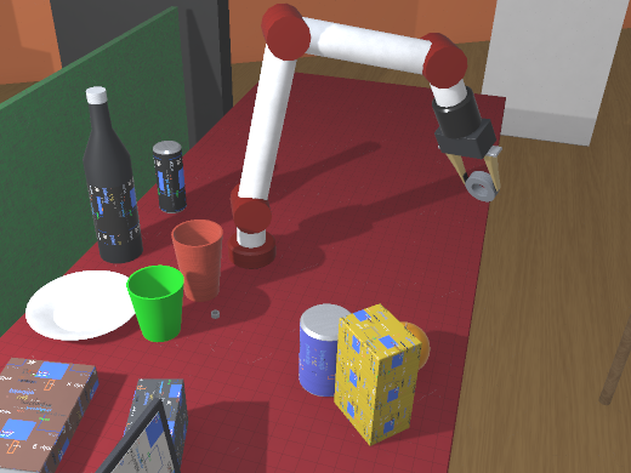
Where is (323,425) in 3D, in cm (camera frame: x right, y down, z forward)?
(1.0, 24.7, 89.1)

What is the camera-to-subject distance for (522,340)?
6.441 feet

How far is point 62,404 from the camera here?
2.825 feet

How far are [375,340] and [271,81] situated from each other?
1.418 ft

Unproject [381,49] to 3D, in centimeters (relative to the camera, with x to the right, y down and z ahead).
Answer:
(9.6, -27.3, 100.7)

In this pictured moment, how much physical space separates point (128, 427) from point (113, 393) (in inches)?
6.31

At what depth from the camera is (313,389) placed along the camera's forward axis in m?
0.926

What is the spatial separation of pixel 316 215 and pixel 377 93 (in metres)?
0.665

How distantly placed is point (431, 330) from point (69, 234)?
3.291 feet

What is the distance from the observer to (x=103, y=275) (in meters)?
1.122

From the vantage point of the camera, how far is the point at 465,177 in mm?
1226

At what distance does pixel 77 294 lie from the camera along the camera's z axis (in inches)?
43.30

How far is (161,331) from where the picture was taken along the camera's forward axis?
100.1 centimetres

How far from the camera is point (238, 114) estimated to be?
5.701ft

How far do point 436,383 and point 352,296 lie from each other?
0.223 m

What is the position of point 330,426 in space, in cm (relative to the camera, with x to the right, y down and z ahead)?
(2.0, 24.8, 89.0)

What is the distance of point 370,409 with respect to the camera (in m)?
0.835
